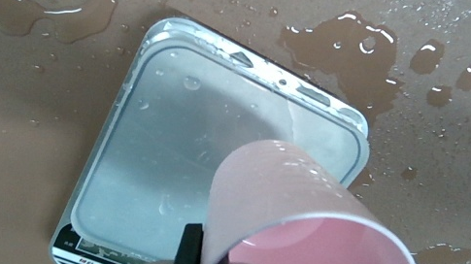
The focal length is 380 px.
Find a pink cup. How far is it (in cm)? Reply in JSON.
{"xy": [284, 218], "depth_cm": 11.4}
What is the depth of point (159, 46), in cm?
18.8
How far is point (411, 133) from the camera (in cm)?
26.0
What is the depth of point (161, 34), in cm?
19.4
